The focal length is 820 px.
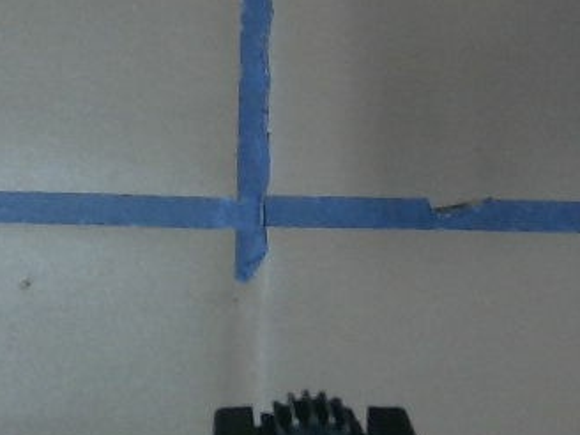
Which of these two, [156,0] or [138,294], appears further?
[138,294]

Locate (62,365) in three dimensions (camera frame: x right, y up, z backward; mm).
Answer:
(-73, -47, -264)

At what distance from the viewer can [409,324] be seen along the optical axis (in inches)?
10.48

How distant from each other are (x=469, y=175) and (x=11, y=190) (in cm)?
14.1

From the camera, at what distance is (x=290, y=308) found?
263mm

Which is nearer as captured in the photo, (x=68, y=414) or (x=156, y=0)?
(x=156, y=0)

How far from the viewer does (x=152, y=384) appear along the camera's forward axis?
0.267 m

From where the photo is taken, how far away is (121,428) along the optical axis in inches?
10.61

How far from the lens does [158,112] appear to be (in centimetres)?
24.7

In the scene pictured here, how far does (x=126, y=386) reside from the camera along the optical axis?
0.266m

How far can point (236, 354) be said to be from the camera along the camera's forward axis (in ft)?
0.871

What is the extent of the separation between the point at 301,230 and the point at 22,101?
0.309 ft

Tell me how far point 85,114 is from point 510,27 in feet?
0.428

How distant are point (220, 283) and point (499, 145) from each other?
0.096 metres

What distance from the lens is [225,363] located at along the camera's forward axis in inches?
10.48

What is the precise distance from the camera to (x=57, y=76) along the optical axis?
0.243m

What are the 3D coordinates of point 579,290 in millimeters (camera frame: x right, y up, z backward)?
(91, -23, -266)

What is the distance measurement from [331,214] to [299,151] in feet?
0.073

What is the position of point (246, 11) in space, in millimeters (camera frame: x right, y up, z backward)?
(-13, 61, -241)
